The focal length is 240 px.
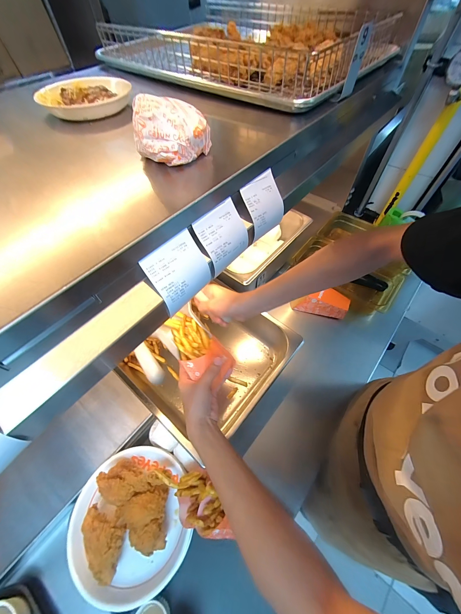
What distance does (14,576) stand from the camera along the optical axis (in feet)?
1.416

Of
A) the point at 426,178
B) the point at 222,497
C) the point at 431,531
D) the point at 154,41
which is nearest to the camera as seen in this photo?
the point at 431,531

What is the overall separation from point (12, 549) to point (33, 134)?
30.03 inches

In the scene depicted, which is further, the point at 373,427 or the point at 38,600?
the point at 38,600

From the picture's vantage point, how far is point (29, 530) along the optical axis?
44.4cm

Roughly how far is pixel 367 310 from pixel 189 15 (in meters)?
2.184

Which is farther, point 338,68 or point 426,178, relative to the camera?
point 426,178

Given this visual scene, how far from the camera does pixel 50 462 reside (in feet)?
1.649

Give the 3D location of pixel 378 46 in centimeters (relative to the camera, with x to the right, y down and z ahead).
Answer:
(34.8, -61.3, 56.1)

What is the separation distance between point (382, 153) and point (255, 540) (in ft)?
3.496

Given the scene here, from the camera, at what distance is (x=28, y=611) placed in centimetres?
41.0

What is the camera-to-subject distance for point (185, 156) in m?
0.325

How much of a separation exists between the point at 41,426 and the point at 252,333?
0.465 meters

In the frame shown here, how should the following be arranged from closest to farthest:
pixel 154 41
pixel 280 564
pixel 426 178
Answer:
pixel 280 564 < pixel 154 41 < pixel 426 178

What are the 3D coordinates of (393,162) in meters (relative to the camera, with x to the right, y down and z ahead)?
(0.577, -0.512, 0.843)

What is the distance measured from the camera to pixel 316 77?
444mm

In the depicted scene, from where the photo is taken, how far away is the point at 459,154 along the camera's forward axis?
677 millimetres

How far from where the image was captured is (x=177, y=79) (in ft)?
1.712

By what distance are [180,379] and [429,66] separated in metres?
1.000

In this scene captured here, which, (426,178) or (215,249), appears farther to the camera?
(426,178)

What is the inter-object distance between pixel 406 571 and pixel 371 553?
4.5 cm

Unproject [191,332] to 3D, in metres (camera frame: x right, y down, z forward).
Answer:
(-0.075, 0.050, 0.463)

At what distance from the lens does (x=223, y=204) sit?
0.341 metres
